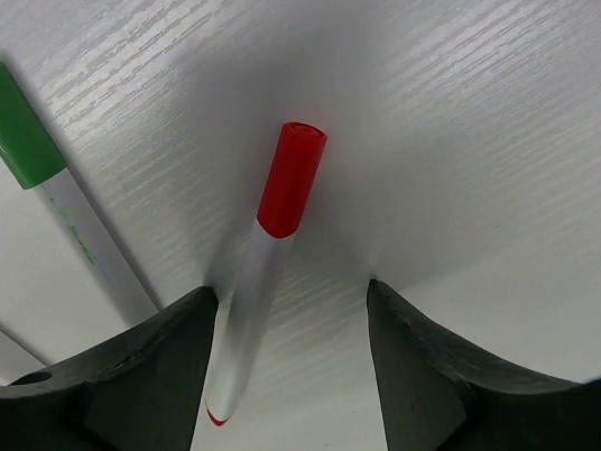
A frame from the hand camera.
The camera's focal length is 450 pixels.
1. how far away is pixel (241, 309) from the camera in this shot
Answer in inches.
5.9 in
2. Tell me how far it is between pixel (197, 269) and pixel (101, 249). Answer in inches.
1.2 in
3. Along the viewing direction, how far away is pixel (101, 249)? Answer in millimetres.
135 mm
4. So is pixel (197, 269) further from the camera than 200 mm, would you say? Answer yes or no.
no
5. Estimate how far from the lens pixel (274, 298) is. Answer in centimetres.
15.0 cm
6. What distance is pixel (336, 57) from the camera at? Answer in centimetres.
11.1 cm
